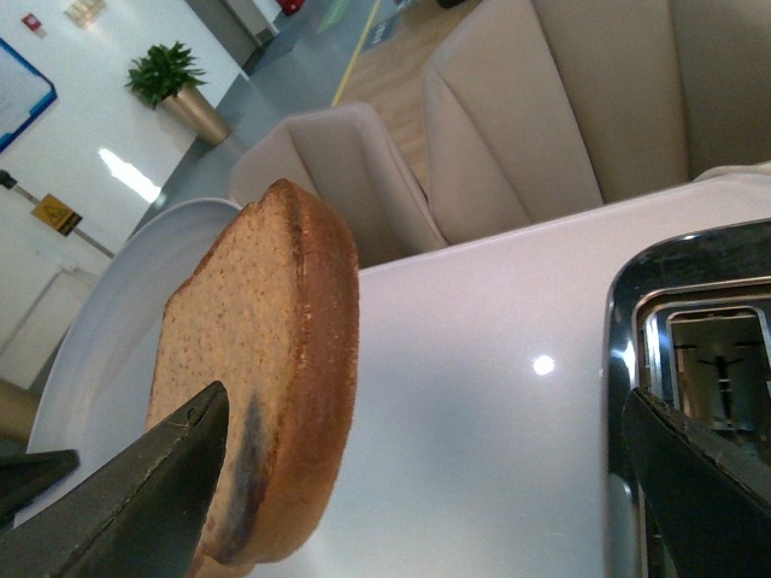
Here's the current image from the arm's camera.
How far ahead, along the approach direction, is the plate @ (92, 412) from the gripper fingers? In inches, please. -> Around 5.1 inches.
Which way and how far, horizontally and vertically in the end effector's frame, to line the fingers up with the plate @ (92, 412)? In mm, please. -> Left 179 millimetres, down 129 millimetres.
